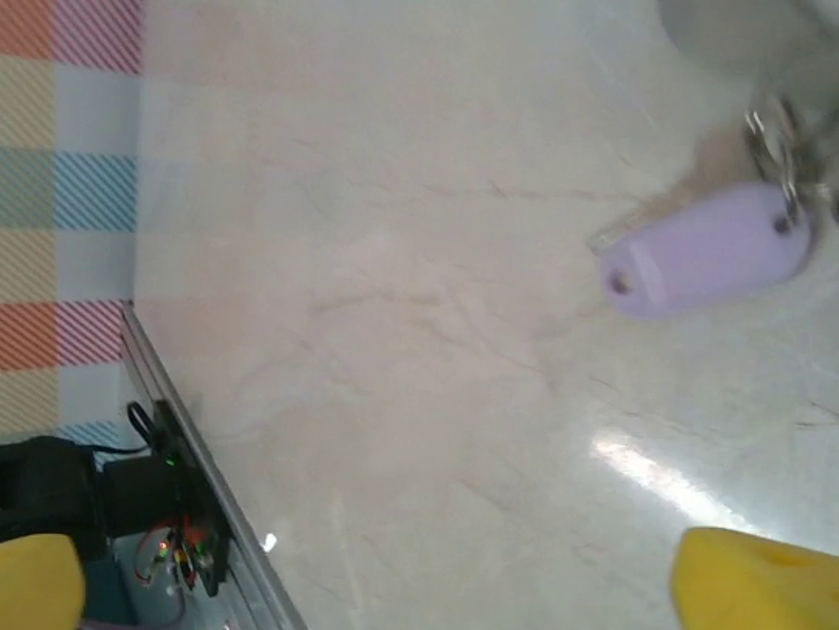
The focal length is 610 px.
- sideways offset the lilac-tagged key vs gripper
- Roughly 7.8 cm to the right for the lilac-tagged key.
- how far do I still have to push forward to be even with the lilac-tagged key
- That'd be 5.9 cm.
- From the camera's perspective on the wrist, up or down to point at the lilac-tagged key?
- Direction: up.
